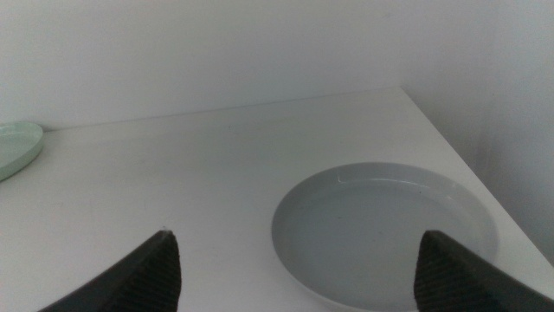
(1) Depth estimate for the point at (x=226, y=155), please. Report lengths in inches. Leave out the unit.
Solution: 20.0
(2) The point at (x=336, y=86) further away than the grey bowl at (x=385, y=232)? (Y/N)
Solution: Y.
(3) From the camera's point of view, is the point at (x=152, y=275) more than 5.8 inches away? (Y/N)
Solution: N.
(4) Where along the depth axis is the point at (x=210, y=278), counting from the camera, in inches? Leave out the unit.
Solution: 13.0
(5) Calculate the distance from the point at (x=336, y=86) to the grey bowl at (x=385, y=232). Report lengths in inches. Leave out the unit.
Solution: 12.7
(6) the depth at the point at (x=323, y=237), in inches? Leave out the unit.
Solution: 14.1
